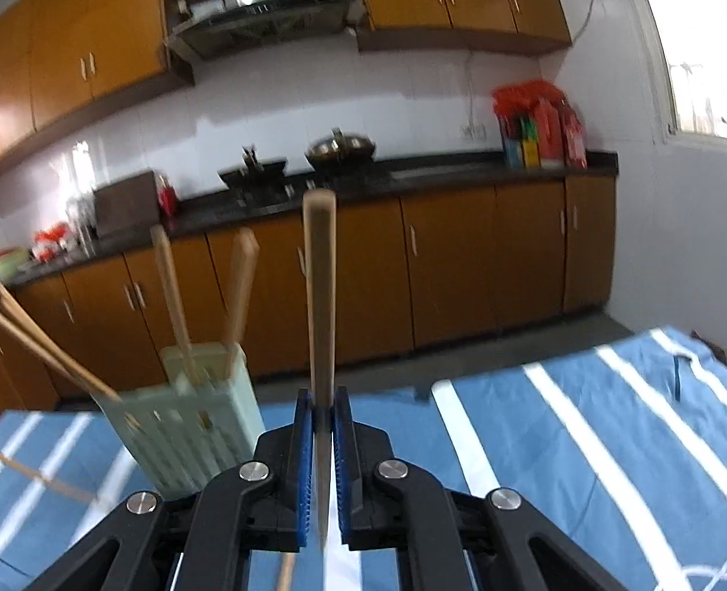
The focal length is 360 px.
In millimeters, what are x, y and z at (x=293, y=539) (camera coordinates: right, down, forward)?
(-12, 47, 58)

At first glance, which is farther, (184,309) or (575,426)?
(184,309)

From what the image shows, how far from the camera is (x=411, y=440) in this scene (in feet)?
1.18

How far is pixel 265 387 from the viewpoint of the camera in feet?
5.05

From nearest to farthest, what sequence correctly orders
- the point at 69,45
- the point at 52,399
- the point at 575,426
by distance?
the point at 575,426, the point at 69,45, the point at 52,399

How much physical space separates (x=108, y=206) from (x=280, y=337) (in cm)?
124.8

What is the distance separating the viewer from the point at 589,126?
1528mm

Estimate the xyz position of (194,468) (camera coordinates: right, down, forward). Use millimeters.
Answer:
(-147, 154, 273)

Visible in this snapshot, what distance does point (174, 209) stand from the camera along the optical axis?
1680 mm

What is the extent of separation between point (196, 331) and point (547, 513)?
1452mm

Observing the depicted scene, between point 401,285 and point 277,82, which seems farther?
point 277,82

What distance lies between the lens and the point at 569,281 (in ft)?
5.24

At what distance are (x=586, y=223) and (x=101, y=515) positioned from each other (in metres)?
1.92

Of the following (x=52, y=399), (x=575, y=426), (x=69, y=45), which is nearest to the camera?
(x=575, y=426)

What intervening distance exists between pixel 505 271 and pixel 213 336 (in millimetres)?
1284

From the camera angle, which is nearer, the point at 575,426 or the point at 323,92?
the point at 575,426

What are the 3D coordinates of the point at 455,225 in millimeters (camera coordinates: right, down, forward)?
(372, -280, 1419)

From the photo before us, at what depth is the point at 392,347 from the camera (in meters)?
1.59

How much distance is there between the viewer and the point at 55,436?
36.6cm

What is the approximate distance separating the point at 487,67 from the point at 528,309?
1.37 metres

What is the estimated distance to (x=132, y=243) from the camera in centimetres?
124.6

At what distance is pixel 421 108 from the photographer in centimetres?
175.8

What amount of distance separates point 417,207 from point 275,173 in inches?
24.12
